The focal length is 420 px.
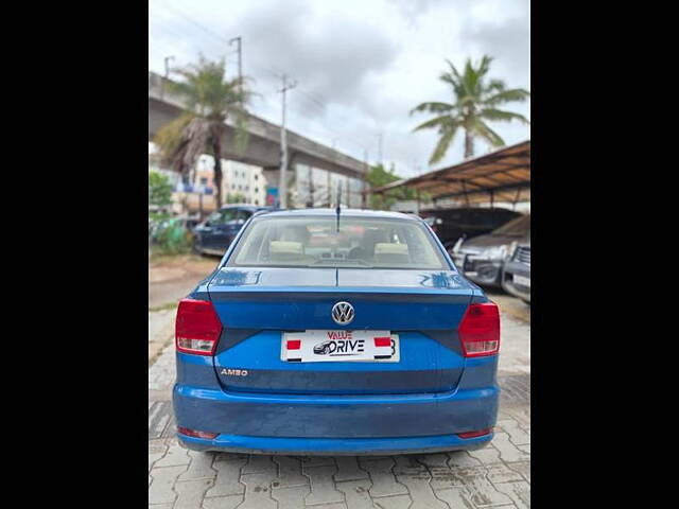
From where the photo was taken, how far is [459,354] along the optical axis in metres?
1.85

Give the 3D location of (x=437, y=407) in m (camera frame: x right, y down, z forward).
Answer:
(0.43, 0.67, 1.82)

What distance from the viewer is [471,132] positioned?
18672 millimetres

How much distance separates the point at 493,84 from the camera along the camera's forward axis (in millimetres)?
18469

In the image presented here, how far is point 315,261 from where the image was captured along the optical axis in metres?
2.44

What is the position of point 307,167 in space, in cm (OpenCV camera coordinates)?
(-259, -699, 3334)

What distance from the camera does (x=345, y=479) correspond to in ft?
7.14

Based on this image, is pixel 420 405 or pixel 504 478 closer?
pixel 420 405

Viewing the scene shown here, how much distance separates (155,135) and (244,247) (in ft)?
49.5

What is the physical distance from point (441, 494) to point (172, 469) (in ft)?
4.74

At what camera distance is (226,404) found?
1.79 metres

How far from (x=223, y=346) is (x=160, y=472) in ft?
3.35

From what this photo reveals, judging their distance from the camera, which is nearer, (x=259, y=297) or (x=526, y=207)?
(x=259, y=297)

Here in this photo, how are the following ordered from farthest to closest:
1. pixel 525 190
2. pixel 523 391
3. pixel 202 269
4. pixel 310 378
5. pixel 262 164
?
pixel 262 164 > pixel 525 190 > pixel 202 269 > pixel 523 391 > pixel 310 378

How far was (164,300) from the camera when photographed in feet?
23.2

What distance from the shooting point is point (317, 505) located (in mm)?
1979

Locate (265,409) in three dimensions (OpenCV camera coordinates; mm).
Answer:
(-314, 661, 1775)

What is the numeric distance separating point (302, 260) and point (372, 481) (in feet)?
4.09

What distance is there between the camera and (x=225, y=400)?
5.86 feet

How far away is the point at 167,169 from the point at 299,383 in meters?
14.8

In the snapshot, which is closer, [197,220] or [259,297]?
[259,297]

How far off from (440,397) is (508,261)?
4.60 m

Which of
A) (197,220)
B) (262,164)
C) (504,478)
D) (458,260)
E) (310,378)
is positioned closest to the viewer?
(310,378)
